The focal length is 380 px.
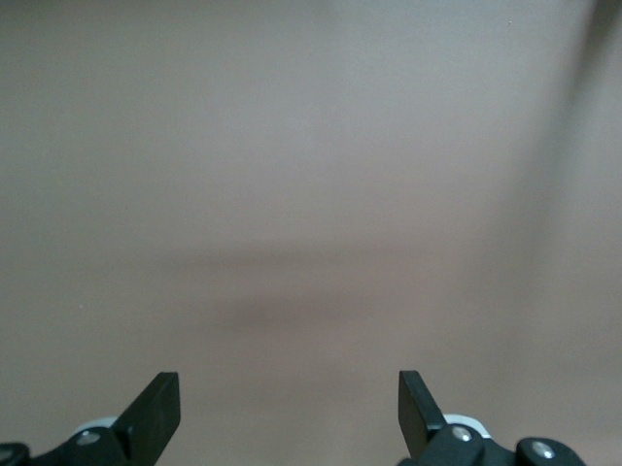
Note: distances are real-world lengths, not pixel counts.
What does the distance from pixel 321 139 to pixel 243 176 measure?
0.13m

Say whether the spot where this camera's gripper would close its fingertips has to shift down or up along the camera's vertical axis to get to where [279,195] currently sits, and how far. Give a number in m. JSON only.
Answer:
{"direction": "up", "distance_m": 0.125}

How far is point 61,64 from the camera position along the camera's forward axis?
0.51 meters

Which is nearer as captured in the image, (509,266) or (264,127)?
(264,127)

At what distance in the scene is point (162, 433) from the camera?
13.5cm

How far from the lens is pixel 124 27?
0.51 metres

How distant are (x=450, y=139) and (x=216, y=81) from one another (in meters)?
0.35

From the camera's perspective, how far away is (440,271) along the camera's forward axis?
0.60 m

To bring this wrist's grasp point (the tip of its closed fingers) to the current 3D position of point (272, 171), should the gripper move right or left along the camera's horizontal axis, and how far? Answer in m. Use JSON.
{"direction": "left", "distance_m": 0.051}

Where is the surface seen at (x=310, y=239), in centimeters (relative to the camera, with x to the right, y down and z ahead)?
(-0.5, 0.3, 58.0)

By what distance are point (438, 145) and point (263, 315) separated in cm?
37.7

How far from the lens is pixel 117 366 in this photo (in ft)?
1.94

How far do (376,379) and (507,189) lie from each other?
0.37 metres

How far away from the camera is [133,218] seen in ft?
1.82

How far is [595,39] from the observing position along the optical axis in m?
0.56

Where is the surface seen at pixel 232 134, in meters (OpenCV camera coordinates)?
(-0.118, -0.149, 0.545)

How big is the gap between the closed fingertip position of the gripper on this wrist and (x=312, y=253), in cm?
42.2

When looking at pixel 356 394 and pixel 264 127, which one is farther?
pixel 356 394

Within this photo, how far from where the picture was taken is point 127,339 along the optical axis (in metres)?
0.59

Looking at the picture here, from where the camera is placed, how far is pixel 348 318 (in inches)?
23.88

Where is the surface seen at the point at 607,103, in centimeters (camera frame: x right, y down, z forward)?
(45.5, -20.7, 57.8)

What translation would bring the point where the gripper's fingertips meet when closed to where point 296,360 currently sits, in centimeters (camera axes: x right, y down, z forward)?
(-1.7, 13.9, 44.8)

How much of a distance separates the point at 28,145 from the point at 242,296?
372 mm

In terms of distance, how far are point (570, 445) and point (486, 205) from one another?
47.8cm

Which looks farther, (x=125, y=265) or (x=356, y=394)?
(x=356, y=394)
